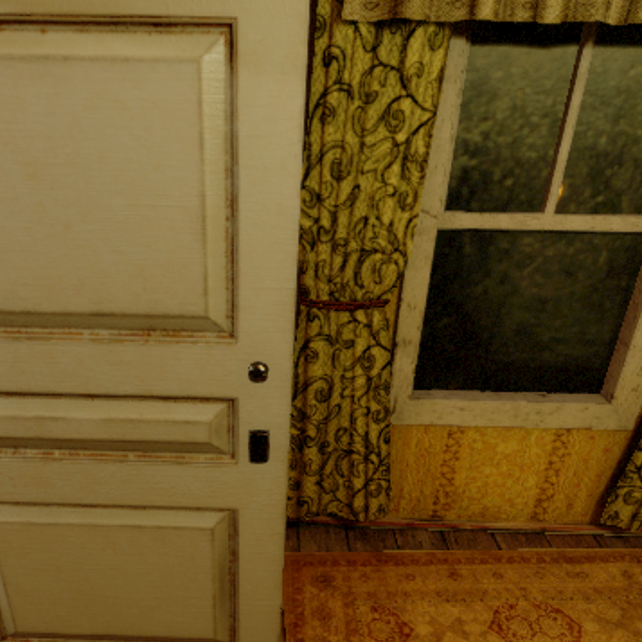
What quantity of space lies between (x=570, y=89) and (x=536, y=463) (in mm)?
1503

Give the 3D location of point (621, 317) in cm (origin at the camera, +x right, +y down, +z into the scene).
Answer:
(122, 1, 256)

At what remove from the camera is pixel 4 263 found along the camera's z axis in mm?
1328

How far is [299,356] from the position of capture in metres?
2.31

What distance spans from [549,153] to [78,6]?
172 cm

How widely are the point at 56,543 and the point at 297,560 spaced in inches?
45.6

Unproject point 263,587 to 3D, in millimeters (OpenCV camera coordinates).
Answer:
(-186, 849, 1717)

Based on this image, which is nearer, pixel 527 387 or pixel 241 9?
pixel 241 9

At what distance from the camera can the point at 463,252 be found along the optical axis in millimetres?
2409

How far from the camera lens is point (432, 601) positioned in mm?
2294

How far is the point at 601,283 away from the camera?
2.50 m

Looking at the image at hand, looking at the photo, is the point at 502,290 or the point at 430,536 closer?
the point at 502,290

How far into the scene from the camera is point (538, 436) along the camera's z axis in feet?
8.57

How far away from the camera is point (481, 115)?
7.38ft

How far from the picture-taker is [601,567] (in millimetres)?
2585

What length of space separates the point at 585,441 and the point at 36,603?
7.60 feet

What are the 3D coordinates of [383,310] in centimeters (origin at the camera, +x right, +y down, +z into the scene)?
(23, -2, 229)

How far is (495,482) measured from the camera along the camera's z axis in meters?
2.68

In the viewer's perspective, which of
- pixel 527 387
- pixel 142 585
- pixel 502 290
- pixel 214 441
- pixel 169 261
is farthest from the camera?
pixel 527 387

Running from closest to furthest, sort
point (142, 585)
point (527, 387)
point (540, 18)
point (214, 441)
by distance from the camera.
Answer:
1. point (214, 441)
2. point (142, 585)
3. point (540, 18)
4. point (527, 387)

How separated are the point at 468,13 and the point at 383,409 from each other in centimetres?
137

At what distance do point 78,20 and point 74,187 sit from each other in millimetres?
321
